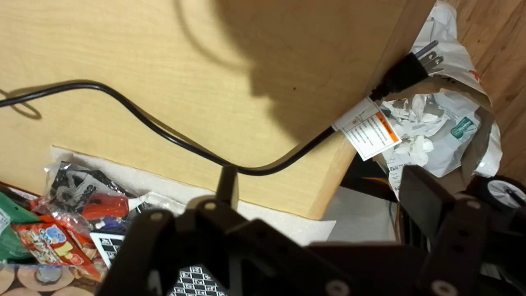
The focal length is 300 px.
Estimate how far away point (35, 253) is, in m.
0.579
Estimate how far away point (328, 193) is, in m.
0.397
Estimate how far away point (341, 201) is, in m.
1.195
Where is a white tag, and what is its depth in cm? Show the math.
Position in the image: (364, 126)
Edges: (351, 143), (385, 117)
Size in the image = sqrt((385 - 351)^2 + (143 - 117)^2) = 43 px
Physical size: about 4.4 cm
Depth = focal length * physical size / size in the image = 300 * 4.4 / 43 = 30.7 cm
